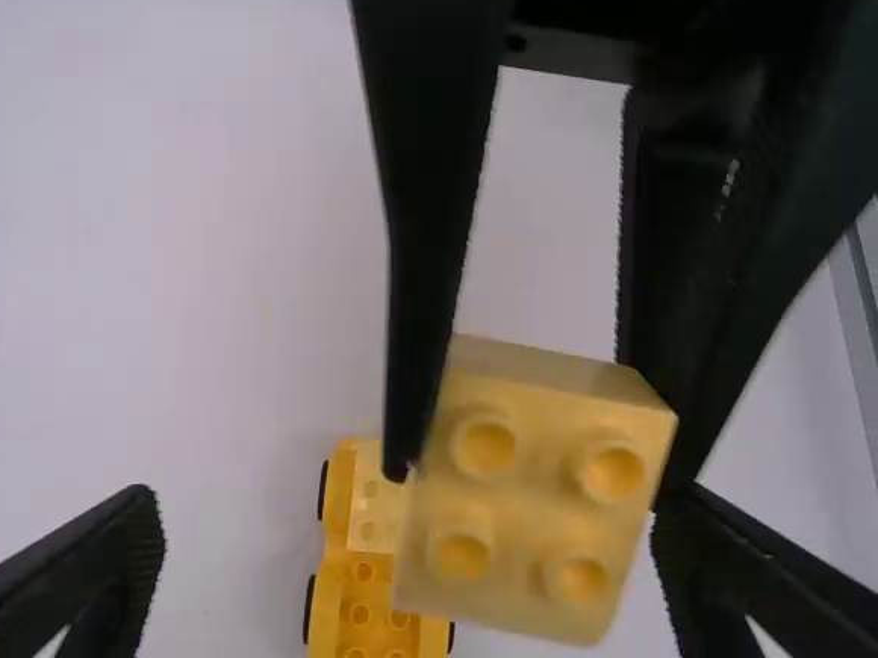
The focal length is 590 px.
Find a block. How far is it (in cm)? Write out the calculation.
Pixel: (536, 475)
Edges: (418, 466), (645, 515)
Span in pixels = √((645 - 418)² + (515 - 466)²) = 232 px
Actual span ≈ 2.9 cm
Distance = focal length · actual span / span in pixels = 590 · 2.9 / 232 = 7.4 cm
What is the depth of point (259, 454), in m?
0.281
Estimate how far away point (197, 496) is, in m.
0.271
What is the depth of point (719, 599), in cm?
8.1
